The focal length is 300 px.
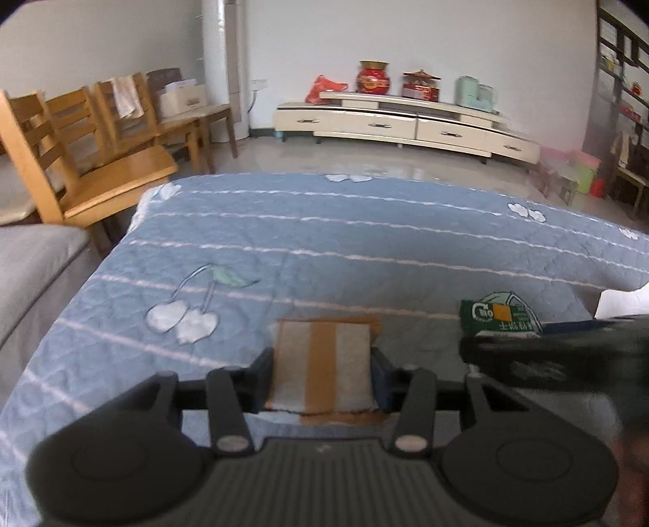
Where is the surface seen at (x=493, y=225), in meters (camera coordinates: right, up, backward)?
(0.203, 0.075, -0.316)

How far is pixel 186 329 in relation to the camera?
0.201 meters

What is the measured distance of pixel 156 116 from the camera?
148.3 centimetres

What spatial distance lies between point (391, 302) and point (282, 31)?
2.581m

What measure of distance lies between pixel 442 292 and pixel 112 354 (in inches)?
10.15

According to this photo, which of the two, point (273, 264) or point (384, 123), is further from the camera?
point (384, 123)

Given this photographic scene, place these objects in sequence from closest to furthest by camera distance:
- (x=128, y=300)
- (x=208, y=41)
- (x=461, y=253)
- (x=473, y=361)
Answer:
(x=473, y=361) → (x=128, y=300) → (x=461, y=253) → (x=208, y=41)

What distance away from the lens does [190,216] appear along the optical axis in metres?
0.329

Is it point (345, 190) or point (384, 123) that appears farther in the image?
point (384, 123)

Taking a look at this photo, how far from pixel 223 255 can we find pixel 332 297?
0.113 m

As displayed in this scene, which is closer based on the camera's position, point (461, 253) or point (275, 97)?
point (461, 253)

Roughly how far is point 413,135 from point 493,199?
79.49 inches

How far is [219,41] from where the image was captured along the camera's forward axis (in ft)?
5.236

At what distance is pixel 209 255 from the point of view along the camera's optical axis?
269 millimetres

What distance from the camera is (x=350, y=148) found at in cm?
216.1

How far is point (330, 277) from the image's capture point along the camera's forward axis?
0.245 meters

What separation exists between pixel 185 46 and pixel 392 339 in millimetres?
2532

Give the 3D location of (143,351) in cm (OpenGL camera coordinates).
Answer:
(-12.6, -4.4, -18.5)

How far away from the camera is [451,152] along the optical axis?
2.229m

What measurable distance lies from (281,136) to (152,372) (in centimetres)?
248.9

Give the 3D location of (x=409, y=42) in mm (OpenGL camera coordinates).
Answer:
(661, 1886, -1689)

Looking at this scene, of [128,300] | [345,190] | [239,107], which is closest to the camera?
[128,300]

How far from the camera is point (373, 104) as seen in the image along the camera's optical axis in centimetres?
198.3
